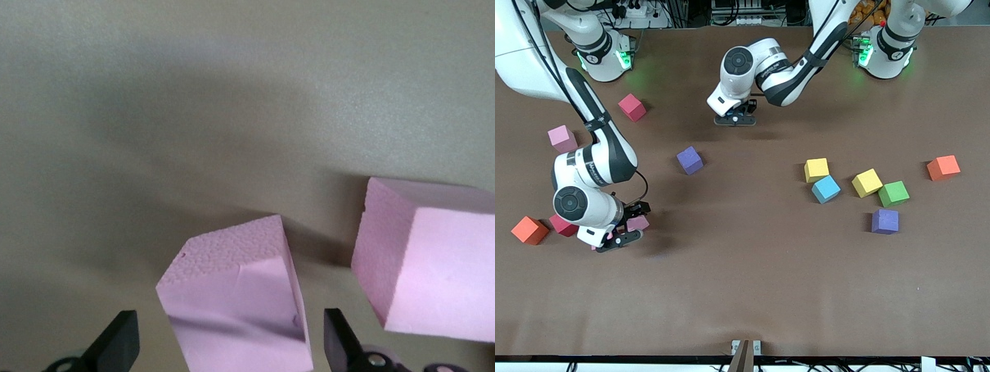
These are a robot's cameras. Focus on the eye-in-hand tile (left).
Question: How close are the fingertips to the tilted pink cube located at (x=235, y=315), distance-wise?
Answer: Measured from the fingertips, the tilted pink cube located at (x=235, y=315) is 0.028 meters away.

